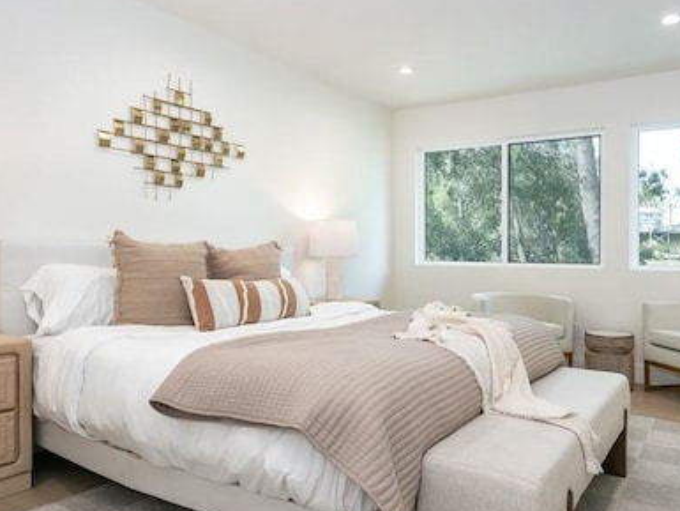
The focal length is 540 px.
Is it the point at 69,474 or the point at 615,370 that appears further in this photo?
the point at 615,370

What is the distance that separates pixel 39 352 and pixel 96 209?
1.01 metres

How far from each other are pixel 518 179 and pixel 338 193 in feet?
5.78

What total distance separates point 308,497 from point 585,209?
4.10m

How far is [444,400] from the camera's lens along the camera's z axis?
1.82m

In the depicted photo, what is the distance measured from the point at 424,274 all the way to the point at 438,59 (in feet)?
7.32

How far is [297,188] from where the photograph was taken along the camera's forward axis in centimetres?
462

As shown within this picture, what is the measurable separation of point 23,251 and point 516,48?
3390 millimetres

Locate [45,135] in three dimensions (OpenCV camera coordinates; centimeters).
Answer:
(-155, -63, 308)

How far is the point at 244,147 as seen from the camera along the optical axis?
4.15 m

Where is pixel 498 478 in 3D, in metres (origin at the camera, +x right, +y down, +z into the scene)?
(0.46, 0.64, 1.49)

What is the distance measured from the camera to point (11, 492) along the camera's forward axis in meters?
2.47

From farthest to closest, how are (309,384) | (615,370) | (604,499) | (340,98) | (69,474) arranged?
1. (340,98)
2. (615,370)
3. (69,474)
4. (604,499)
5. (309,384)

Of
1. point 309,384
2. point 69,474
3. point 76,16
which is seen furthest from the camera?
point 76,16

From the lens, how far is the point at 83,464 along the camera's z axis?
2430mm

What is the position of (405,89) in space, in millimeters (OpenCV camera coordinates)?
(621, -1520, 5023)

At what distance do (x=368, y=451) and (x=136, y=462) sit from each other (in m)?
1.16

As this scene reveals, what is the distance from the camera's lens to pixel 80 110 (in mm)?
3226

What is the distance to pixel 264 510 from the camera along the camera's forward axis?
1732mm

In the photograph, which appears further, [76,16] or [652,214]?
[652,214]

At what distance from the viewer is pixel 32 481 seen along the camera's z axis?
2.57 metres

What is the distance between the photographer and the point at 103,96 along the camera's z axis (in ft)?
10.9

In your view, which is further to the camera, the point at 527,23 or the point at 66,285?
the point at 527,23
